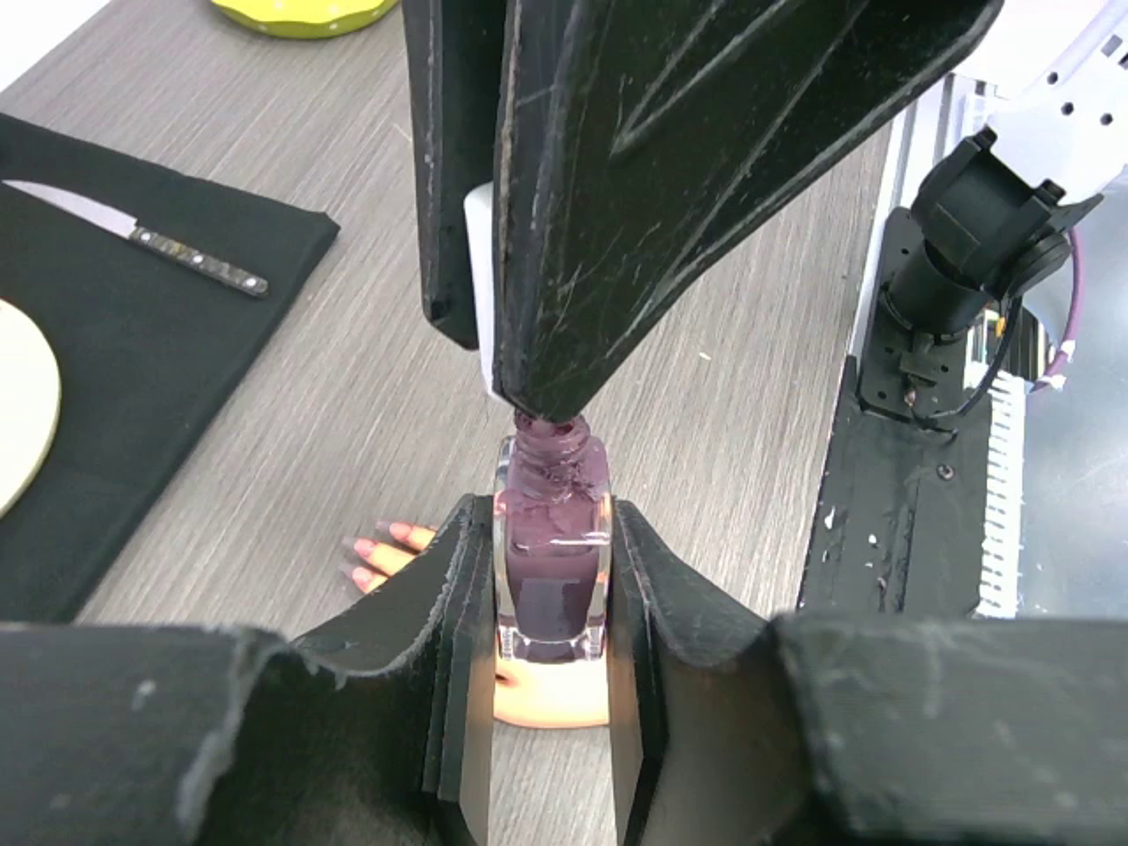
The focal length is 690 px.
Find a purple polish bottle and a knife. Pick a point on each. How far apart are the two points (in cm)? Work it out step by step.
Purple polish bottle: pixel (554, 480), depth ≈ 11.7 cm
Knife: pixel (96, 212), depth ≈ 49.5 cm
Difference across the image ≈ 37.6 cm
Depth difference = 49.5 - 11.7 = 37.8 cm
Total distance = √(difference across the image² + depth difference²) = √(37.6² + 37.8²) = 53.3 cm
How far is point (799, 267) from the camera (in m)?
0.532
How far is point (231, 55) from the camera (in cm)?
59.5
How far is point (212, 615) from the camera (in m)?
0.379
